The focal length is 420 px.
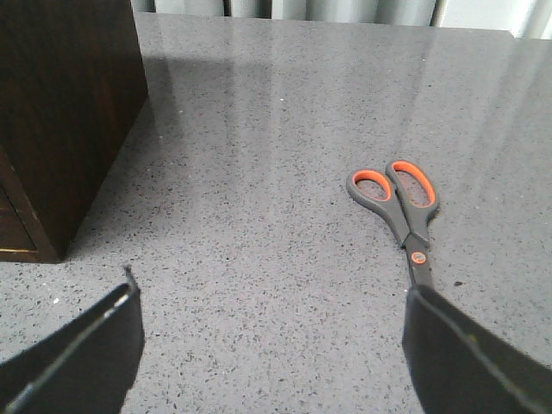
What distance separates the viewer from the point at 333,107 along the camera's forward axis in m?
0.49

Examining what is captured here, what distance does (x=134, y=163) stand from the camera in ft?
1.34

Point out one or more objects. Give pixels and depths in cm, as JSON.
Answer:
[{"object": "cabinet", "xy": [61, 113], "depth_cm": 30.6}, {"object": "grey speckled counter", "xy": [258, 216], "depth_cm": 36.4}, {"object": "scissors", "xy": [402, 210], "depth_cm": 36.9}]

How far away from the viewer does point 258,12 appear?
693 millimetres

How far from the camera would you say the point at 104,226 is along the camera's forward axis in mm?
349

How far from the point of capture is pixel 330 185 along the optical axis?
15.64 inches

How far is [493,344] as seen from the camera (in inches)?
3.30

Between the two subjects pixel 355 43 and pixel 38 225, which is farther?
pixel 355 43

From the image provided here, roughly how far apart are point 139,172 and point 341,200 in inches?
7.54

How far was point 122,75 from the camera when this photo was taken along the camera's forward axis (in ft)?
1.38

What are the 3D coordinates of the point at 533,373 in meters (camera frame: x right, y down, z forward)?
(0.044, 0.030, 0.074)

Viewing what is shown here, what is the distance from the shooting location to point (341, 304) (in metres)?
0.30

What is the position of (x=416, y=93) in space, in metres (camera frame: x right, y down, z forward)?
(0.169, -0.129, 0.524)

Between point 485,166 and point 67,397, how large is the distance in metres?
0.43

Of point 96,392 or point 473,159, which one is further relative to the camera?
point 473,159

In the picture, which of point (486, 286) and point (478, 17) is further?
point (478, 17)

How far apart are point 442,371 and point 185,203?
0.30 metres

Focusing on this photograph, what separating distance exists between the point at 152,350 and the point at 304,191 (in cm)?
18.8
